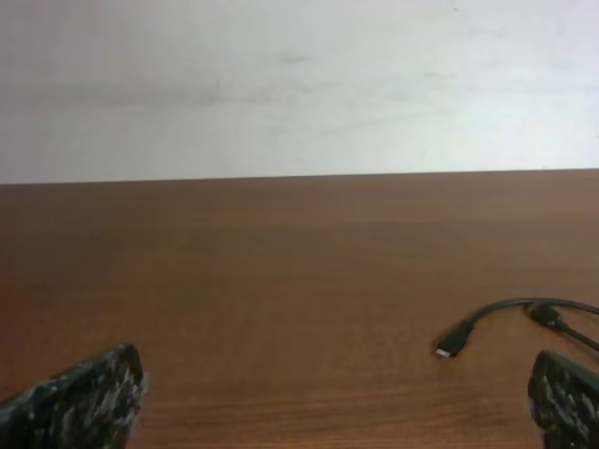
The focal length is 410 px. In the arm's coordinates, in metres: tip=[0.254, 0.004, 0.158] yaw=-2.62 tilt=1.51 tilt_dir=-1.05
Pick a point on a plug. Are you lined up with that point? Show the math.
Plug: pixel (451, 346)
Going straight down, the gripper lands: below the image
Error right in the image ≈ 0.081 m
Error up in the image ≈ 0.167 m
Image right, in the arm's axes = (cos(yaw), sin(yaw)) = (cos(-2.62), sin(-2.62)) = (-0.867, -0.498)
Image up, in the arm's axes = (-sin(yaw), cos(yaw)) = (0.498, -0.867)
Move = error right * image right + error up * image up = 0.081 * (-0.867, -0.498) + 0.167 * (0.498, -0.867) = (0.013, -0.185) m
New position = tip + move = (0.254, 0.004) + (0.013, -0.185) = (0.267, -0.181) m
Distance to move = sqrt(0.013^2 + (-0.185)^2) = 0.185 m
Lined up (within 0.02 m)? 0.185 >= 0.02, so no
